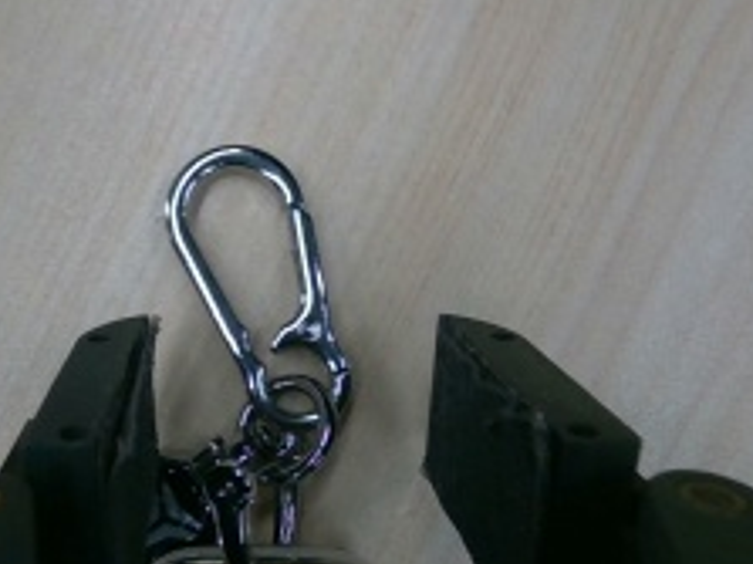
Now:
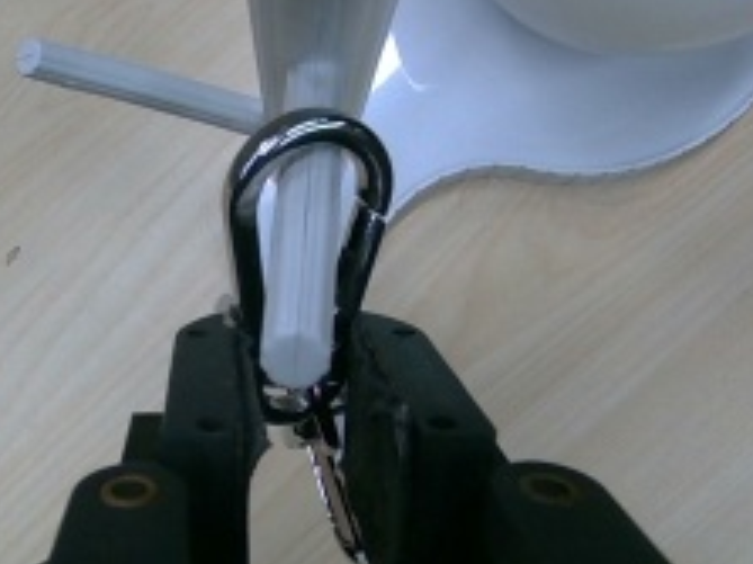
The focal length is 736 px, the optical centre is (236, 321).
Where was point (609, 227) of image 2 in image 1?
out of view
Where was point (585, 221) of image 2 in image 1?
out of view
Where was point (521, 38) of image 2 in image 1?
out of view
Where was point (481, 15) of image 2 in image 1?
out of view
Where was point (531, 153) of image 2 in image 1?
out of view
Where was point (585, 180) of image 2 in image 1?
out of view
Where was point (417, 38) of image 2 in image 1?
out of view
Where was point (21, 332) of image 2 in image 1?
out of view
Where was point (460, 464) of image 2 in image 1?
on the gripper
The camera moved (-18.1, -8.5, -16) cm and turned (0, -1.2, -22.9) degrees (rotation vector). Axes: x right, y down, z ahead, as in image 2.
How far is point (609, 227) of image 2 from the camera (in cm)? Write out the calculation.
Same point in image 1: out of view, so can't triangulate
Depth by eye ≈ 28.4 cm
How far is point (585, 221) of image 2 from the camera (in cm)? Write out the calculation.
Same point in image 1: out of view, so can't triangulate
Depth by eye ≈ 28.5 cm
